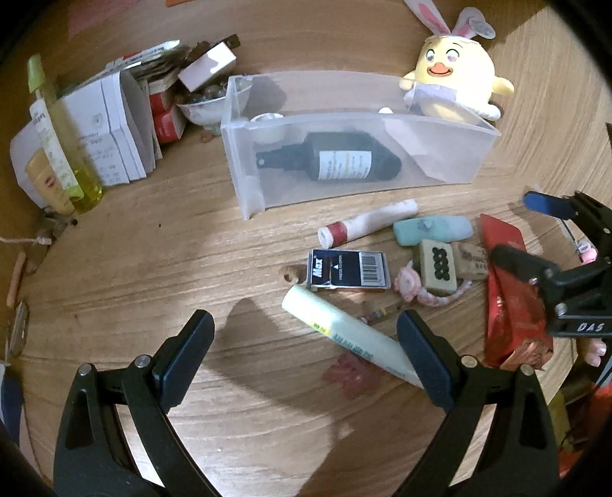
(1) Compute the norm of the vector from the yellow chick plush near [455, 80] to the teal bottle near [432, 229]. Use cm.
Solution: About 27.7 cm.
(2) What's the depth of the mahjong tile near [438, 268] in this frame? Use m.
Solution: About 0.128 m.
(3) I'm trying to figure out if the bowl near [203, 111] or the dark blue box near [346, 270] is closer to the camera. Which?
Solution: The dark blue box.
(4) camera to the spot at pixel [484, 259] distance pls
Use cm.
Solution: About 13.6 cm.
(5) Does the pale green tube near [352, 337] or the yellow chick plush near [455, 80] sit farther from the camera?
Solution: The yellow chick plush.
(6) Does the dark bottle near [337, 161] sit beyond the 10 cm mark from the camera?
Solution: Yes.
